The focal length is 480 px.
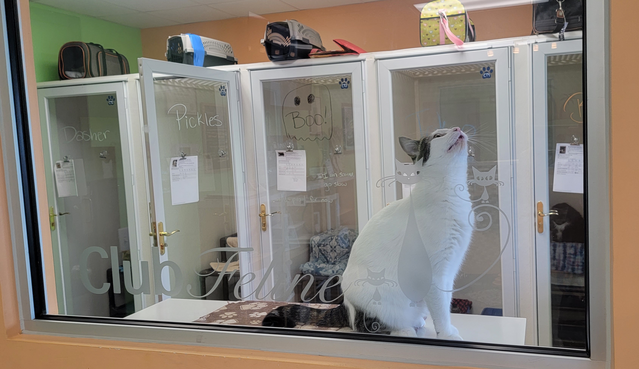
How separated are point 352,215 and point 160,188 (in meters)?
0.88

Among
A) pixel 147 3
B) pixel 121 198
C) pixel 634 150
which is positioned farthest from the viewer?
pixel 121 198

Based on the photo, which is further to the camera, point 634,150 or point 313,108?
point 313,108

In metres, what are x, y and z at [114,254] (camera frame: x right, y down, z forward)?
(-0.75, 0.26, 1.76)

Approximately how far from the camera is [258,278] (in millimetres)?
1544

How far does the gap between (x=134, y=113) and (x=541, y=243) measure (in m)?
1.68

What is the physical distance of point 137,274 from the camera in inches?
63.9

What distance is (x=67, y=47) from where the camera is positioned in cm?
178

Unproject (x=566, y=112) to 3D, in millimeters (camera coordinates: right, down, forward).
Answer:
(597, -174, 1168)

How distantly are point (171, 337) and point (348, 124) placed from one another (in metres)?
0.88

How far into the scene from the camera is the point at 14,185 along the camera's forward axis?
1504 millimetres

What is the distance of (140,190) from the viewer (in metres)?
2.16

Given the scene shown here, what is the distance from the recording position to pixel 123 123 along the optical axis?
2164 millimetres

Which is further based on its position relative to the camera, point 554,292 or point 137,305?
point 137,305

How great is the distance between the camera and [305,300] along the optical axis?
148 cm

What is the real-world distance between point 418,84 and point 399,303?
0.64 meters

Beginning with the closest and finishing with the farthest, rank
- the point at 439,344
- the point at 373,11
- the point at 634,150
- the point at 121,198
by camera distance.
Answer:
the point at 634,150, the point at 439,344, the point at 373,11, the point at 121,198

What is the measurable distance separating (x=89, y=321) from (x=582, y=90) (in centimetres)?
152

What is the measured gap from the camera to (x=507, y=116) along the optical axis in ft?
4.35

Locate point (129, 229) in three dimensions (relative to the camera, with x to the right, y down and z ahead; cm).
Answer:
(-83, 20, 210)

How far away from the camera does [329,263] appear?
1540 mm

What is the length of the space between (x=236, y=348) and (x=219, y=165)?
2.44 ft

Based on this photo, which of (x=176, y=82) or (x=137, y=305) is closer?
(x=137, y=305)
